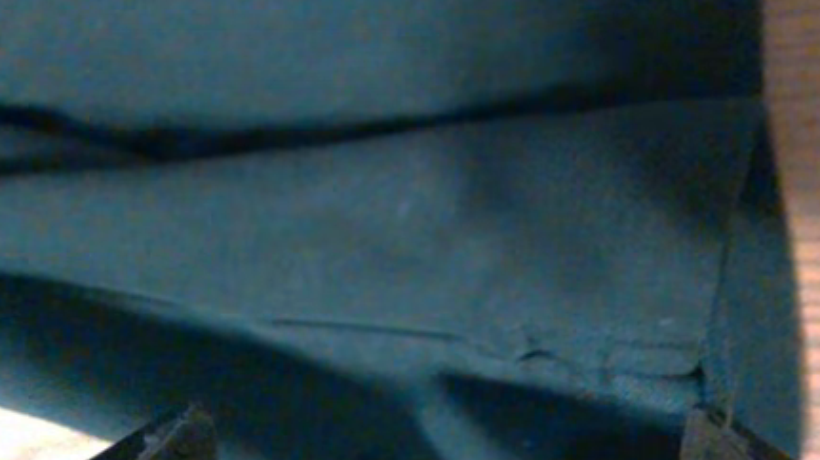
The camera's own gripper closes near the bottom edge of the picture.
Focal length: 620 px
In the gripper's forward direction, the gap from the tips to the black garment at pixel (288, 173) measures 0.094 meters.
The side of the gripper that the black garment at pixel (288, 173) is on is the left.
